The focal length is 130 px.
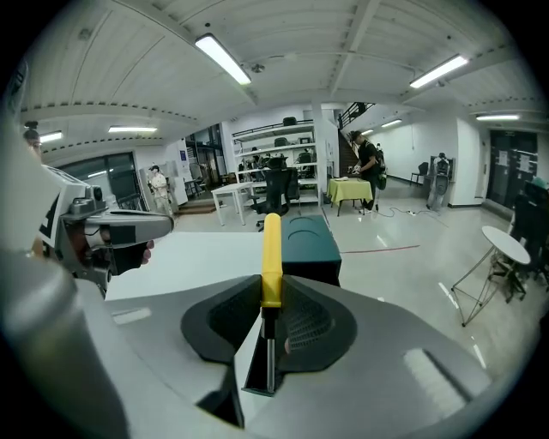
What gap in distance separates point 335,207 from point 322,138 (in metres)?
1.62

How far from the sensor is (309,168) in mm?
3641

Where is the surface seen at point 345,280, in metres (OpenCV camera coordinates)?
(0.674, 0.615, 1.043)

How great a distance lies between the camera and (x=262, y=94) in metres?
2.47

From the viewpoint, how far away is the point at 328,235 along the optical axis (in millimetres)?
319

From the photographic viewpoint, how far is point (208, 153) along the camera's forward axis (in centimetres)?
480.5

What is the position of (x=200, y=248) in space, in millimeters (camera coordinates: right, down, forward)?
(-287, 131, 464)

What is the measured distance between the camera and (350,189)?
2.03 m

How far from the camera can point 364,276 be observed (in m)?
1.04

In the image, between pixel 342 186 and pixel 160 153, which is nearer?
pixel 342 186

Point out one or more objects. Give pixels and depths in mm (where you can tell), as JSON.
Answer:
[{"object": "teal container", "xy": [309, 241], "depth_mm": 307}, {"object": "yellow handle", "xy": [272, 258]}, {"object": "white table", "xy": [190, 253], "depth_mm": 437}]

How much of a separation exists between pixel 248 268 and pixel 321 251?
0.20 m

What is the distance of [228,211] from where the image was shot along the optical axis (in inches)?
135.42

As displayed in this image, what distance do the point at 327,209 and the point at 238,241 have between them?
8.428ft

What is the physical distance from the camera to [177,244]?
507 mm

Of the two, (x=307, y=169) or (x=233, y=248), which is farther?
(x=307, y=169)

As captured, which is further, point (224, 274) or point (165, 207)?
point (165, 207)

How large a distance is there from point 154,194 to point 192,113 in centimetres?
255.6
